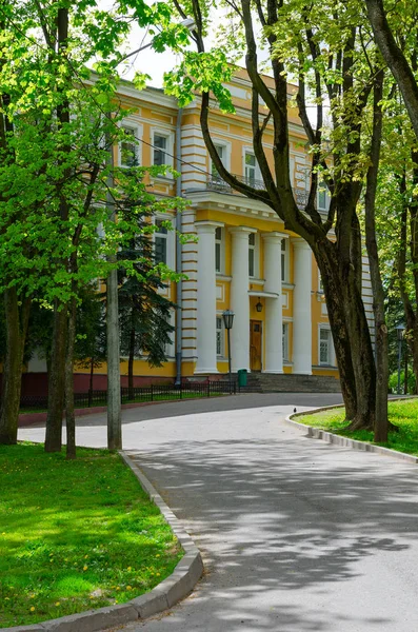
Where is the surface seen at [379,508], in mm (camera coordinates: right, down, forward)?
(2133, 2403, 12805)

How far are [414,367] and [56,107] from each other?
21359 millimetres

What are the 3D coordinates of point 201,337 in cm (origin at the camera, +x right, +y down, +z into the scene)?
(-36, 105, 4959)

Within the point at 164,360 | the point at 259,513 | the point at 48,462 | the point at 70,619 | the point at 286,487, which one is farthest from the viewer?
the point at 164,360

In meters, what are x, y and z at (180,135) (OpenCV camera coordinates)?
(-1.42, -8.99, 51.00)

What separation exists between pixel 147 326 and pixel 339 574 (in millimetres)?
32993

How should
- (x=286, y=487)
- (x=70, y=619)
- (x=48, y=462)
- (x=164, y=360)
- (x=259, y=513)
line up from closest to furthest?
(x=70, y=619) → (x=259, y=513) → (x=286, y=487) → (x=48, y=462) → (x=164, y=360)

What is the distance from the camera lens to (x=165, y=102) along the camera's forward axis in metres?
50.3

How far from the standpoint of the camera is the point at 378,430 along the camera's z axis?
855 inches

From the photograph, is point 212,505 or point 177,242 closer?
point 212,505

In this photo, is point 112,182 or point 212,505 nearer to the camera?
point 212,505

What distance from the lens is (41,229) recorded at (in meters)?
19.3

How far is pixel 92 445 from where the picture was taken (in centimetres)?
2442

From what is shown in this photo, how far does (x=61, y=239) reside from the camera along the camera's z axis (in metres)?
19.3

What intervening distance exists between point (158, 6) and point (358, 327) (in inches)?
460

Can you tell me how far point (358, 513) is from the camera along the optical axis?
1240 centimetres

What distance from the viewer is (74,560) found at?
30.2 feet

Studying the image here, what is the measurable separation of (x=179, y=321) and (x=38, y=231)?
3104 cm

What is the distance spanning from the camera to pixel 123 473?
16906mm

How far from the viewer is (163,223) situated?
820 inches

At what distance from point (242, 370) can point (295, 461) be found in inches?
1141

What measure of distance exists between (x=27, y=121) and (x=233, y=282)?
2991 cm

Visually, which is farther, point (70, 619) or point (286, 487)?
point (286, 487)
